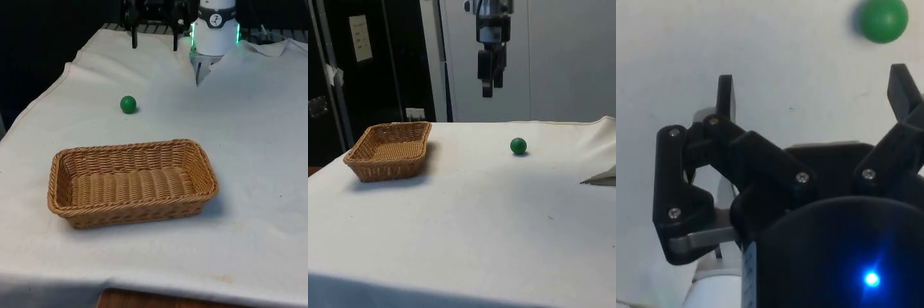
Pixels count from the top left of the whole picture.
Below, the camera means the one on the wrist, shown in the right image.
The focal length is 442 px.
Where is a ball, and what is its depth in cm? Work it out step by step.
Pixel: (882, 18)
Edges: (860, 17), (908, 17)
Apparent size = 908 - 860 = 48 px
Physical size ≈ 4.0 cm
Depth = focal length * physical size / apparent size = 442 * 4.0 / 48 = 36.8 cm
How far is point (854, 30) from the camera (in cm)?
42.7
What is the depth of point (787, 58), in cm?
44.3
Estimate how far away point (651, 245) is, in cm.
60.8
